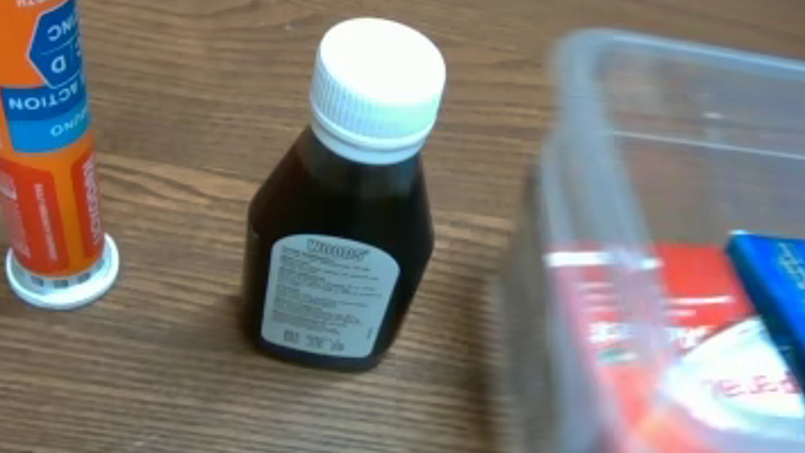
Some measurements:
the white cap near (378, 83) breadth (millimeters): 28
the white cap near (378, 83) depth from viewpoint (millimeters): 159
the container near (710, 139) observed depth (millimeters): 250
